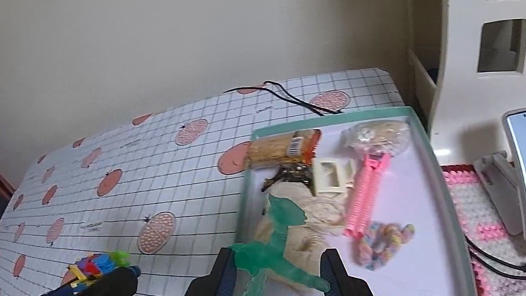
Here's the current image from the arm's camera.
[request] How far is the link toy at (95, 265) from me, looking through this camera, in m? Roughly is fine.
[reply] Around 0.13 m.
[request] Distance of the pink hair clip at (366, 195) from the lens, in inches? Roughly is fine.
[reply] Around 11 in.
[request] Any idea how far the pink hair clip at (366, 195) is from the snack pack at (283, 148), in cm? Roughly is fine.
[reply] Around 11 cm.
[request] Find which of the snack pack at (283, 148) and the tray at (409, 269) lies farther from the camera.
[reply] The snack pack.
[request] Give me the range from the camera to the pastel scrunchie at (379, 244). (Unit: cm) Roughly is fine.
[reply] Around 23 cm.
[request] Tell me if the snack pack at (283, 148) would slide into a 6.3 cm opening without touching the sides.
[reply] Yes.
